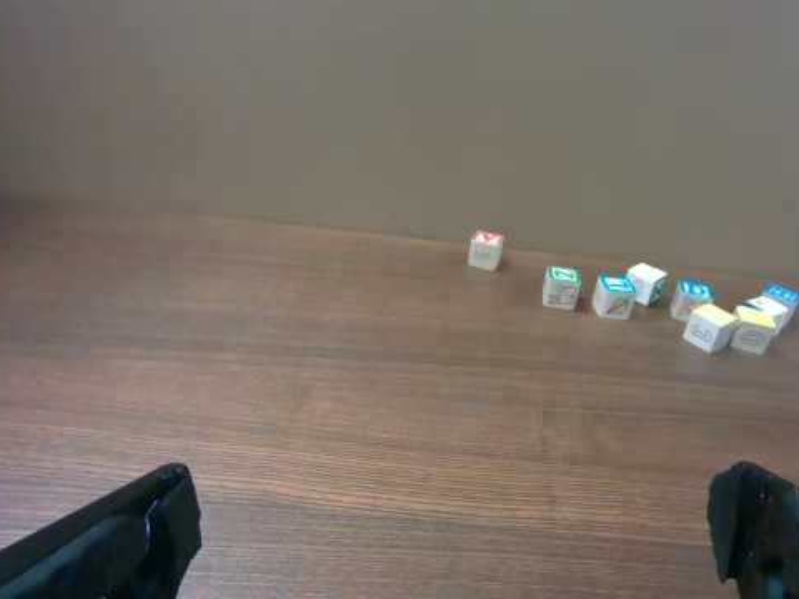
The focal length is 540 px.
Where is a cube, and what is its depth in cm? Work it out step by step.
Position in the image: (713, 323)
Edge pixels: (689, 317), (729, 337)
Size in the image = √((729 − 689)² + (337 − 317)²) = 45 px
True size ≈ 3.9 cm
Distance = focal length × true size ÷ size in the image = 540 × 3.9 ÷ 45 = 46.8 cm
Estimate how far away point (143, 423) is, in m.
0.330
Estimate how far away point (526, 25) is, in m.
0.520
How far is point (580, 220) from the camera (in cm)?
61.9
